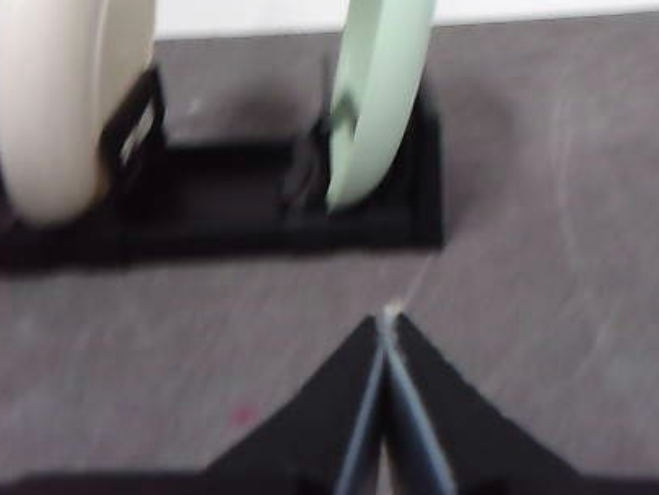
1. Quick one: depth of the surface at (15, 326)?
14.5 inches
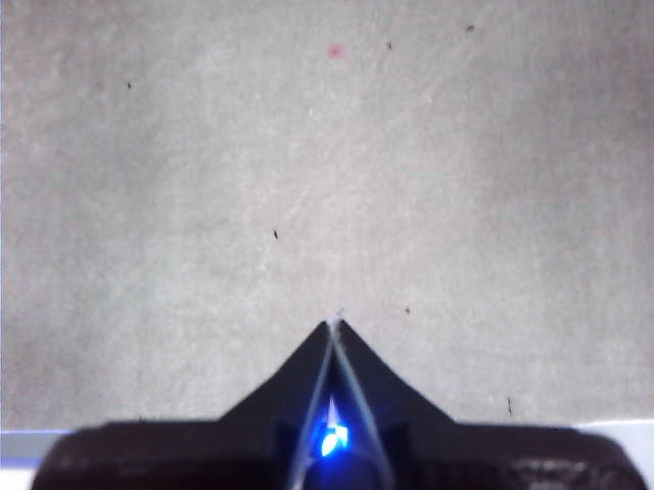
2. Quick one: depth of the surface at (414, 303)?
11.6 inches
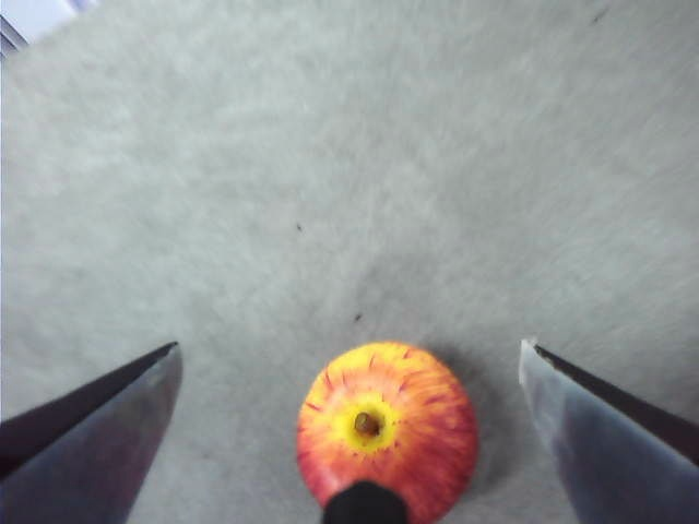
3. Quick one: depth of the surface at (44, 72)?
16.9 inches
